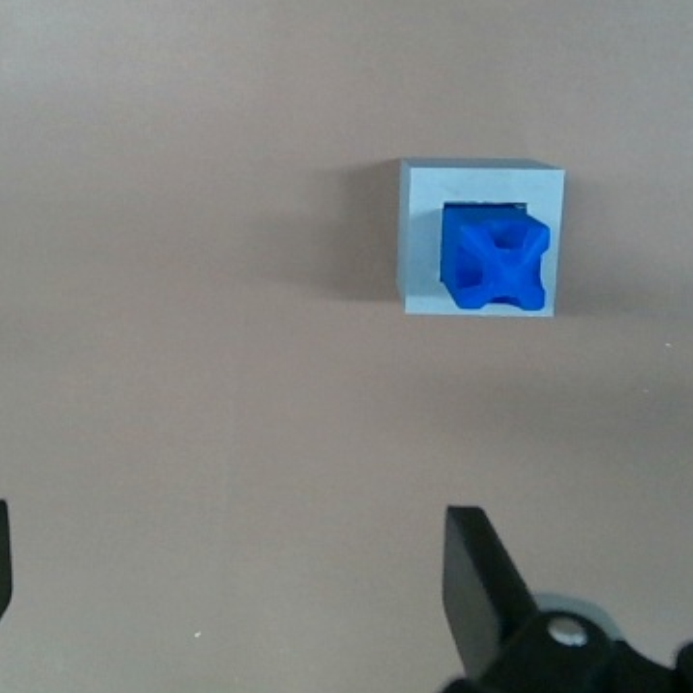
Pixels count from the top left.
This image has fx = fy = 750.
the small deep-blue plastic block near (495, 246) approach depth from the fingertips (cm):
26.1
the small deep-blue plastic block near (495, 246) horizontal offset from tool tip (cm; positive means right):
12.3
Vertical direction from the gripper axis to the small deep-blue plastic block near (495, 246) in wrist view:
up
